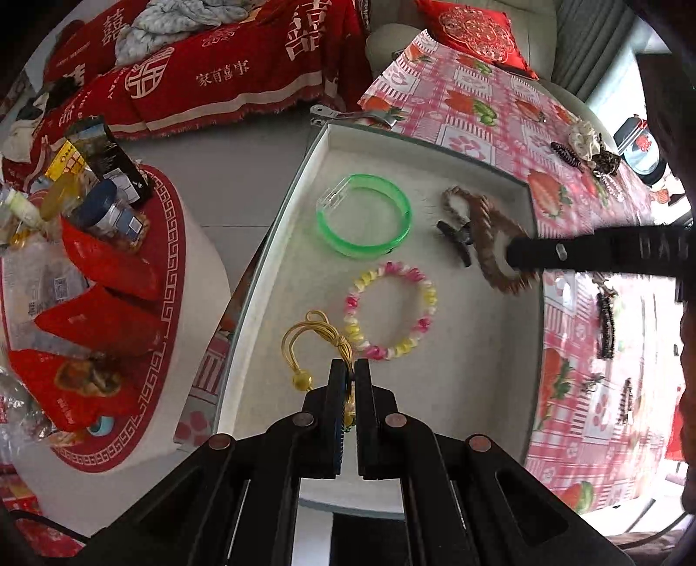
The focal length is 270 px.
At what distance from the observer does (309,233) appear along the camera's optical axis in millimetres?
206

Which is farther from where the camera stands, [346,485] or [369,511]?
[346,485]

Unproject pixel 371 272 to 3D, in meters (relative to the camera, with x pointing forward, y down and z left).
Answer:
(0.193, -0.019, -0.015)

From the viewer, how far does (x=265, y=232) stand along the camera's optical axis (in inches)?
31.37

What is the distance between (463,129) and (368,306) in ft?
0.889

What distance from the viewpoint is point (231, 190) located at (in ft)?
2.733

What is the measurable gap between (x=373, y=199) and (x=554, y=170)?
303mm

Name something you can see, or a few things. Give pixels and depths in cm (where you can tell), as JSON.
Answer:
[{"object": "bead bracelet", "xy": [392, 311]}, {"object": "white tray", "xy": [283, 244], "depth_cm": 19.2}, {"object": "gold cord", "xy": [318, 338]}, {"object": "green bangle", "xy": [364, 217]}]

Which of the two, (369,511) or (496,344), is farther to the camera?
(496,344)

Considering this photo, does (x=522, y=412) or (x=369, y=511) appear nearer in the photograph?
(x=369, y=511)

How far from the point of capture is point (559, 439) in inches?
6.89

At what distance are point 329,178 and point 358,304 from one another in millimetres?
120

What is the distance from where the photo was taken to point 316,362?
0.582ft

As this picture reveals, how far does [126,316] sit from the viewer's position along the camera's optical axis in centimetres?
26.8

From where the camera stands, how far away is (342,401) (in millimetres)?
91

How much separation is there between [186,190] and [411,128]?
3.026 feet

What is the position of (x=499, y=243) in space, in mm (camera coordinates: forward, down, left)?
(133, -31, -83)

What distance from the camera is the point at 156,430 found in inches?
13.28
